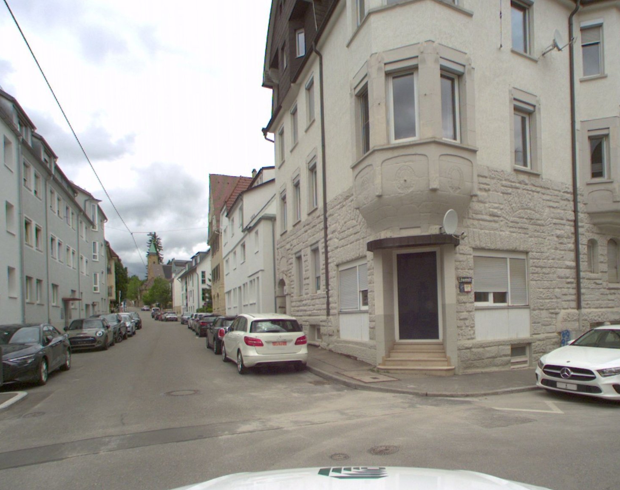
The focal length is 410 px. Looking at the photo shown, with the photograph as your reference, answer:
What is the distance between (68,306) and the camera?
30001 mm

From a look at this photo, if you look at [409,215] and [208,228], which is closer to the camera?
[409,215]

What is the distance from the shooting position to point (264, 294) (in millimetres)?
24223

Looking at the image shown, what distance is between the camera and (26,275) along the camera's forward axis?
71.3ft

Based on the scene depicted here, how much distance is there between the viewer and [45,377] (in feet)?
32.7

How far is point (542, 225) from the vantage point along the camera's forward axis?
11.7 meters

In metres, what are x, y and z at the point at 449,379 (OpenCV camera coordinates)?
(3.20, 2.99, 8.77)

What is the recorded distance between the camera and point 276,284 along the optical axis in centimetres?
2449

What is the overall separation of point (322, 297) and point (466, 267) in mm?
5931

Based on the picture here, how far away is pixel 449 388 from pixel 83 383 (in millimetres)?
8408

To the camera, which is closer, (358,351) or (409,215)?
(409,215)

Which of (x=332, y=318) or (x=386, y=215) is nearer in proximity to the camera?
(x=386, y=215)

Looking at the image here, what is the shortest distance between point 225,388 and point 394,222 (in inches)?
218

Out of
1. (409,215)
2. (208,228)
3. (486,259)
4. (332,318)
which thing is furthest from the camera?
(208,228)

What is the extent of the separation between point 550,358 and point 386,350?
13.0 ft

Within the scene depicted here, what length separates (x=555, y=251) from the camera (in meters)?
11.9

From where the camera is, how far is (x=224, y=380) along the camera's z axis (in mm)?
9662

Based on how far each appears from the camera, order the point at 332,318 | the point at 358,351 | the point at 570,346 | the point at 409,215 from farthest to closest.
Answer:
the point at 332,318 > the point at 358,351 > the point at 409,215 > the point at 570,346

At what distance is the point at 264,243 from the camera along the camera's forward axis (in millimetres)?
24728

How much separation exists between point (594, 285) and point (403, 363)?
7.51 m

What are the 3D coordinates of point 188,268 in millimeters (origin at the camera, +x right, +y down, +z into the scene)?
(-23065, 4854, 82493)

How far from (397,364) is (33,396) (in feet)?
25.8

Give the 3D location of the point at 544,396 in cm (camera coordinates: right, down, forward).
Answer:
(456, 287, 728)
